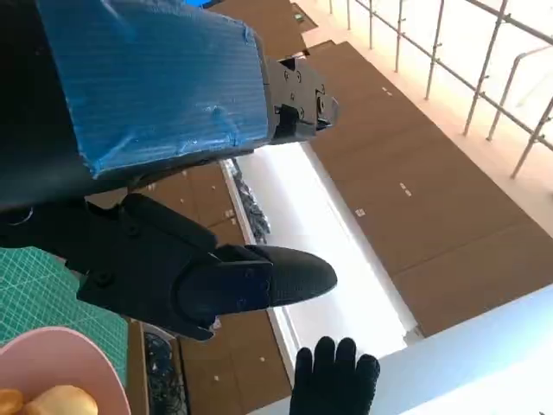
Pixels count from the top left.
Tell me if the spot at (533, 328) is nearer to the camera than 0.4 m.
no
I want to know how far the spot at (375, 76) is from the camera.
2.71 m
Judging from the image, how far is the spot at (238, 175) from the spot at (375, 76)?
1.35 m
